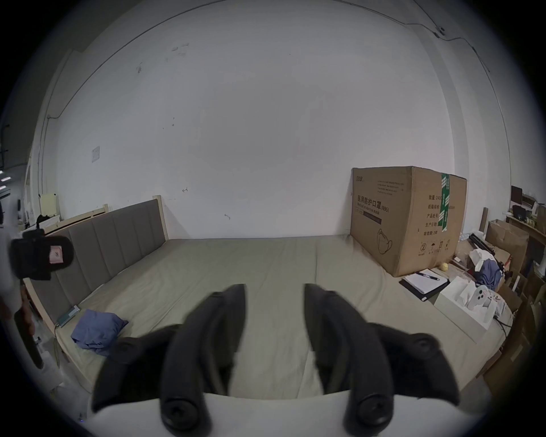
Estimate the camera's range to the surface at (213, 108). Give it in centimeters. 96.9 cm.
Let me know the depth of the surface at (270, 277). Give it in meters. 0.694 m.
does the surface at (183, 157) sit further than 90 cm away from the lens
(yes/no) Yes.
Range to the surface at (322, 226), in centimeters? 117.1 cm.
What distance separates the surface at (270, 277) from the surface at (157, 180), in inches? 47.2 in.
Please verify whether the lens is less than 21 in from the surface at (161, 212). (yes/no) No.
